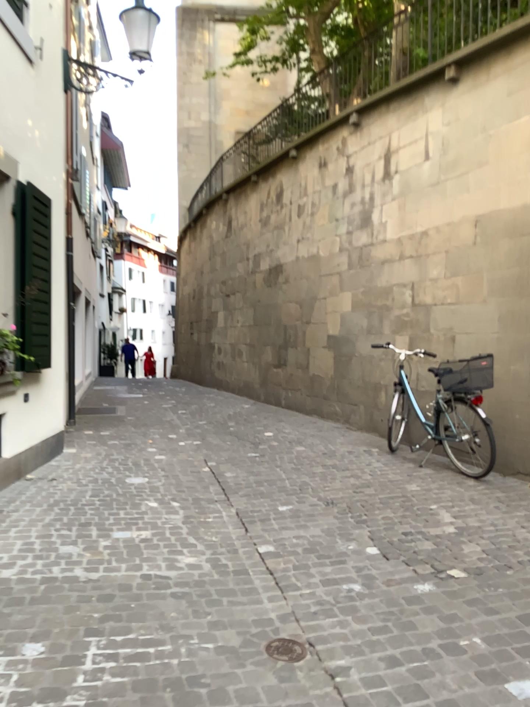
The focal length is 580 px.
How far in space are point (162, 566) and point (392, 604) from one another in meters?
1.21

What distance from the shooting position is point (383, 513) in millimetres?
4031

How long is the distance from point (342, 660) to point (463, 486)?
265 cm

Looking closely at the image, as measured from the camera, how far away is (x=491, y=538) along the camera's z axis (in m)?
3.54

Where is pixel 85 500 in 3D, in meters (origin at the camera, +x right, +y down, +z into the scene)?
(-1.27, 1.10, 4.14)

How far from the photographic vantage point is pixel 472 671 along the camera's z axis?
221 cm

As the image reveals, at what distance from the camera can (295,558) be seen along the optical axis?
10.9 feet

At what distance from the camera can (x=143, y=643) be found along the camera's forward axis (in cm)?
233

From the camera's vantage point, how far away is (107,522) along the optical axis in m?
3.73

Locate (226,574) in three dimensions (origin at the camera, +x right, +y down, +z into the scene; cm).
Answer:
(-20, 121, 307)

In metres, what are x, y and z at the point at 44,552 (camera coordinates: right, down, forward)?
(-1.21, 1.14, 3.19)

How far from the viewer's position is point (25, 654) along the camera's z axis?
221 cm

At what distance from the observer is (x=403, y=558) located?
3.27m

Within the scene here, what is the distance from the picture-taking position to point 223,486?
4750 millimetres
